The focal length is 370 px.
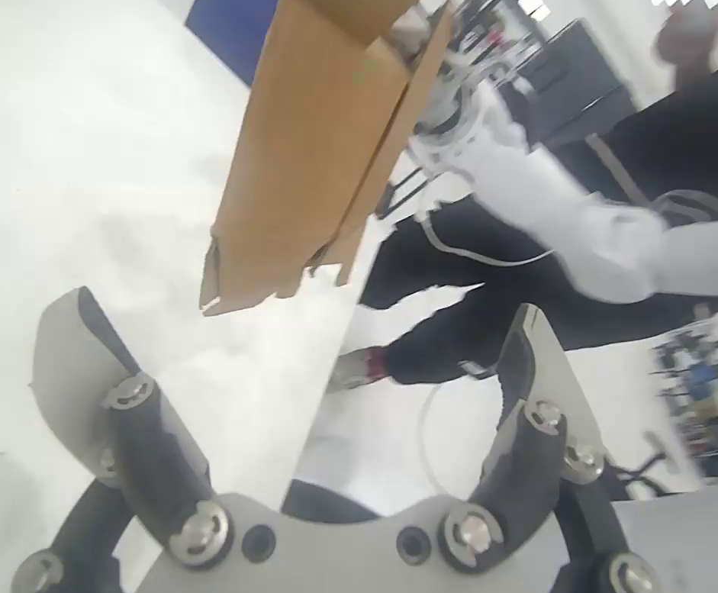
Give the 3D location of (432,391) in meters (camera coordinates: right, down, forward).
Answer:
(0.354, 0.462, 1.794)

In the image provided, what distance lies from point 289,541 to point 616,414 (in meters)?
4.352

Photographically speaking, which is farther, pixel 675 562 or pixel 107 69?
pixel 107 69

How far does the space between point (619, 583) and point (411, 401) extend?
63.81 inches

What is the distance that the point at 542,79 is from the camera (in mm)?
1519

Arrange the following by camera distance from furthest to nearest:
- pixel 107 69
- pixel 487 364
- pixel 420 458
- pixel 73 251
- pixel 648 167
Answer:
pixel 420 458, pixel 487 364, pixel 648 167, pixel 107 69, pixel 73 251

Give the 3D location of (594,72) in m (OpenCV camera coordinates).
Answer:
(2.276, -2.151, 3.463)

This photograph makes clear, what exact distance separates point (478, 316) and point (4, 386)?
85.4 cm

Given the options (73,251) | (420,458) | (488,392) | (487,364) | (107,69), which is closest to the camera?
(73,251)

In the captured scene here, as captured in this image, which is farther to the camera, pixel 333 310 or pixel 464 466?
pixel 464 466

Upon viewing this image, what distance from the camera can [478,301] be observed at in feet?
2.966

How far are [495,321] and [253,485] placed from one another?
69.6 centimetres

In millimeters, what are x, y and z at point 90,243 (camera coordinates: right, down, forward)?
(-233, -46, 298)

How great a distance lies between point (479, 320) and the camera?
35.10 inches

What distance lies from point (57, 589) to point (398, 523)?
6.2 cm

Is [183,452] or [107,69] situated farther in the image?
[107,69]

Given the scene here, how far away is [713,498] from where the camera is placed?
330 millimetres

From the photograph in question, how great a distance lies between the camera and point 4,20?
323 mm

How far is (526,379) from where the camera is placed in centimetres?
10.4

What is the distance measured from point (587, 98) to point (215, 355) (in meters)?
4.528

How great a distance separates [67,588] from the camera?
0.194 feet

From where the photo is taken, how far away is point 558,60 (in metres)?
1.436

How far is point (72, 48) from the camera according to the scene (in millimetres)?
372
